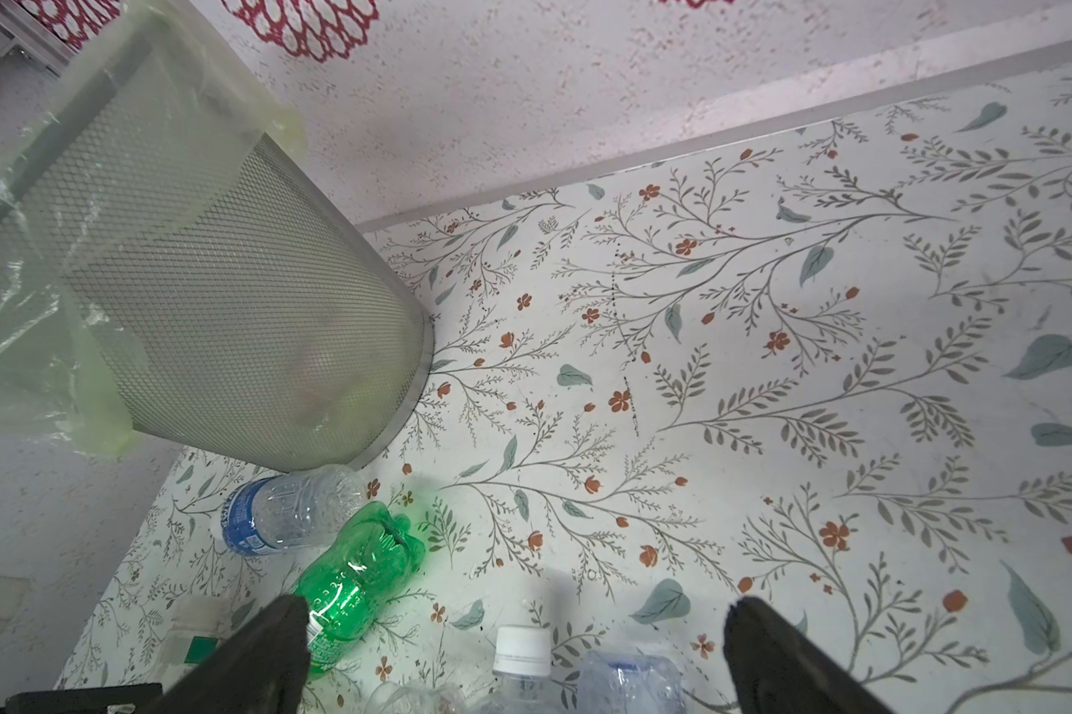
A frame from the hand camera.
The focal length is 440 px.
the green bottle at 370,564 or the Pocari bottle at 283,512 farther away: The Pocari bottle
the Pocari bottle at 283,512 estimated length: 0.125 m
